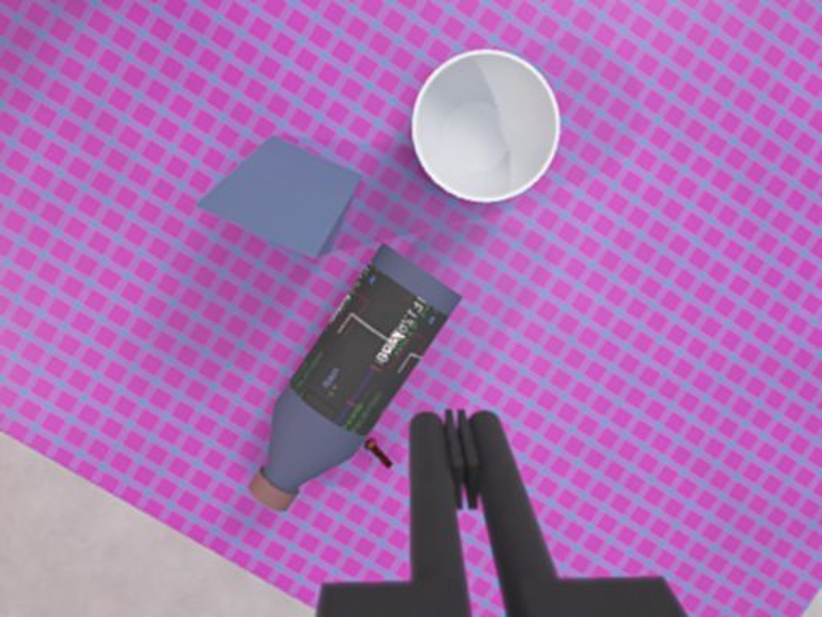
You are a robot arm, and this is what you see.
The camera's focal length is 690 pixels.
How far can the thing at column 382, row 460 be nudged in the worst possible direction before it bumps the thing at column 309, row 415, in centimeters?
About 1.2cm.
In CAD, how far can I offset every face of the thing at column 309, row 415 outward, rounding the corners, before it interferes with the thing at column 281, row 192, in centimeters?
About 2.5cm.
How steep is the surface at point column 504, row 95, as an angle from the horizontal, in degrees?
About 50 deg.
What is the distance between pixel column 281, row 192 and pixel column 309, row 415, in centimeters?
About 13.1cm.
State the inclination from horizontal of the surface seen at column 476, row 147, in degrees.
About 0 deg.
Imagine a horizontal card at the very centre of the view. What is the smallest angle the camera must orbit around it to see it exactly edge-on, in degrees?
About 83 deg.
